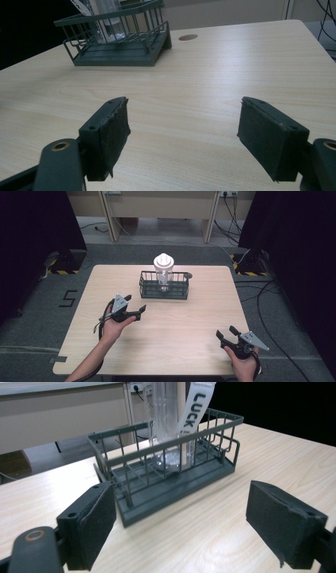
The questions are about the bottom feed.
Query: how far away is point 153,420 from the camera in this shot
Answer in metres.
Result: The depth is 0.250 m.
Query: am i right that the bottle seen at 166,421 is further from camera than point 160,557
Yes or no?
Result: Yes.
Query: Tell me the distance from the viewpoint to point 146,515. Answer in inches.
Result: About 9.9 in from the camera.
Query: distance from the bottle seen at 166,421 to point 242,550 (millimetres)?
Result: It comes to 193 mm.
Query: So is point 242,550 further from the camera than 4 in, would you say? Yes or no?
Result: Yes.
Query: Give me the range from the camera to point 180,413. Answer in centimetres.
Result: I'd say 22.7 cm.
